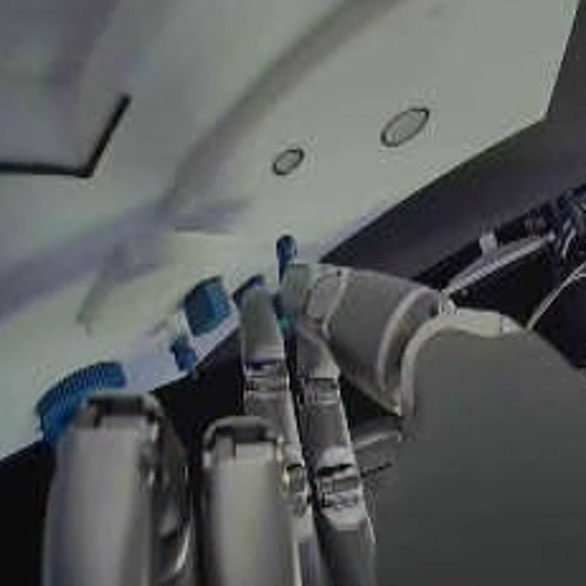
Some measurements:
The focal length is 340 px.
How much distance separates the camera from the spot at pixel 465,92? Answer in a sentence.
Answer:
The spot at pixel 465,92 has a depth from the camera of 0.136 metres.
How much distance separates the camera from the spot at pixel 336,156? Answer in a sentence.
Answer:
The spot at pixel 336,156 has a depth from the camera of 0.142 metres.
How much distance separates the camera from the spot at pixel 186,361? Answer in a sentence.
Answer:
The spot at pixel 186,361 has a depth from the camera of 0.218 metres.
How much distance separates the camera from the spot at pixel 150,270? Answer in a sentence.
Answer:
The spot at pixel 150,270 has a depth from the camera of 0.152 metres.
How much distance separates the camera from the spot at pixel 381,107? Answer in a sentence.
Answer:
The spot at pixel 381,107 has a depth from the camera of 0.124 metres.
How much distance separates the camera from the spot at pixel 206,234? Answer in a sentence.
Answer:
The spot at pixel 206,234 has a depth from the camera of 0.149 metres.
